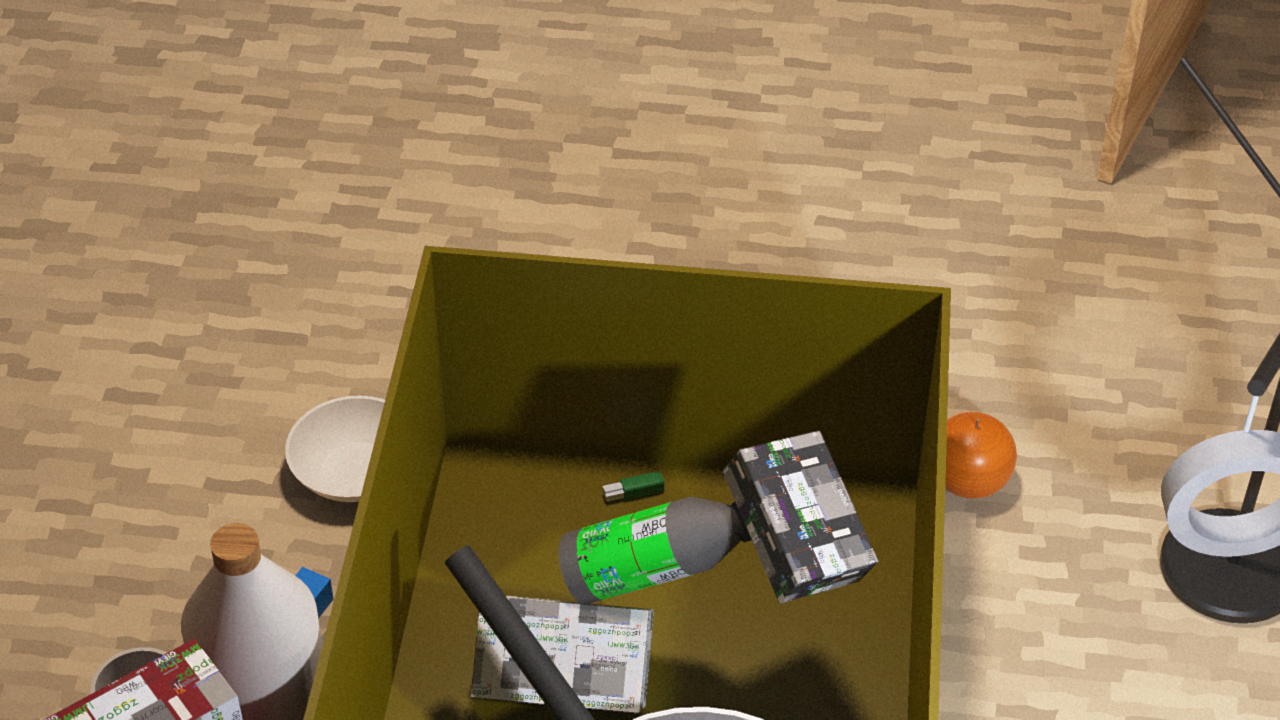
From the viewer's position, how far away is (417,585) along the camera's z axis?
6.012ft

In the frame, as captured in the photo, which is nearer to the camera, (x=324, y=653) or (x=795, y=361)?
(x=324, y=653)

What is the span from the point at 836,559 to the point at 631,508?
313mm

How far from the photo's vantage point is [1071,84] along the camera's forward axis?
2263mm

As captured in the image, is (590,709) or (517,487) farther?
(517,487)

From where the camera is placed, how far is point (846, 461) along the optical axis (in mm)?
1899

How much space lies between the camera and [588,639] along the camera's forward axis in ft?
5.565

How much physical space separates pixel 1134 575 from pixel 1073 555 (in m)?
0.050

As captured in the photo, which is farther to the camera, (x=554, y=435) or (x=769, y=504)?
(x=554, y=435)

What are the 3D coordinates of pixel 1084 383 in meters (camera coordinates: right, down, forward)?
(0.378, 0.020, 1.989)

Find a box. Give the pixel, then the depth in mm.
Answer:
(577, 649), 1696 mm

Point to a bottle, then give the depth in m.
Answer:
[649, 547], 1.663 m

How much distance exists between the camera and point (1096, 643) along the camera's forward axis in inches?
70.85

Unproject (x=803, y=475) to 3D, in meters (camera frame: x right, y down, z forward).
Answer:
(0.114, 0.081, 1.634)

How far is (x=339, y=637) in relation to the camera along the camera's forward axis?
5.073 feet

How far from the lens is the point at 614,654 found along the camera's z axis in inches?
66.69

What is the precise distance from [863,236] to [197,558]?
66.7cm

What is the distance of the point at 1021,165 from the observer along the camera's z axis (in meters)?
2.181

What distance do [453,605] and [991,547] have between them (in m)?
0.429
